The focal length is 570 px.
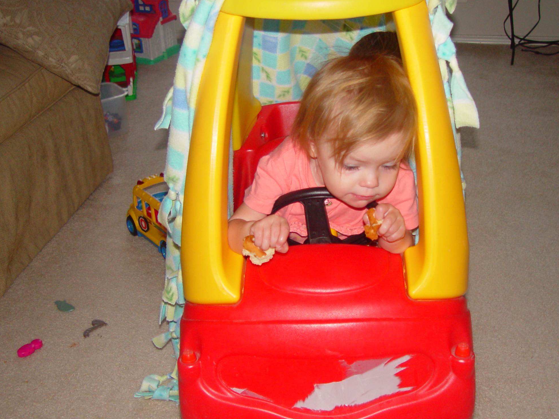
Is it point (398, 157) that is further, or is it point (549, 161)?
point (549, 161)

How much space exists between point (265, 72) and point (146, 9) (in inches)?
58.6

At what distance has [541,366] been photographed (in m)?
1.06

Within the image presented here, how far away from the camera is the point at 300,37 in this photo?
121 cm

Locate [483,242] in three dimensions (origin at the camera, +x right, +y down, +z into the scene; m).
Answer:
(0.50, 0.08, 1.40)

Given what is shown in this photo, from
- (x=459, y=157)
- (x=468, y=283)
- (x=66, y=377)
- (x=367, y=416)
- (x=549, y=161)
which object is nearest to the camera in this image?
(x=367, y=416)

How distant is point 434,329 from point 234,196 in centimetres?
52

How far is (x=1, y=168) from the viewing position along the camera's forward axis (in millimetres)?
1254

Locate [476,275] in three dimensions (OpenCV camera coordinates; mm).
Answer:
(448, 150, 1293)

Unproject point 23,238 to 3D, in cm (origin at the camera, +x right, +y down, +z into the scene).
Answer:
(-60, 7, 133)

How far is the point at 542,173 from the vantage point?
1693 mm

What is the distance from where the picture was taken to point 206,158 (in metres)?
0.70

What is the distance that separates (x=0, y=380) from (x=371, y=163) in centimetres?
80

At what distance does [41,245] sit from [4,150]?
25 cm

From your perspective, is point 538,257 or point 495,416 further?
point 538,257

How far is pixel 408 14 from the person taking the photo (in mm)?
664

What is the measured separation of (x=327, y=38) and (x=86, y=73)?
634mm

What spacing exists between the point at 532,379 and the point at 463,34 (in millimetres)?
2204

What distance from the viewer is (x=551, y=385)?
1.02m

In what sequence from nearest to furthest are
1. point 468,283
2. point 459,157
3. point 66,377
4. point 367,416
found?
point 367,416 < point 459,157 < point 66,377 < point 468,283

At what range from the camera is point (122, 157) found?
6.04ft

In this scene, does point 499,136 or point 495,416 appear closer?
point 495,416

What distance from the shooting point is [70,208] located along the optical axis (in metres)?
1.52
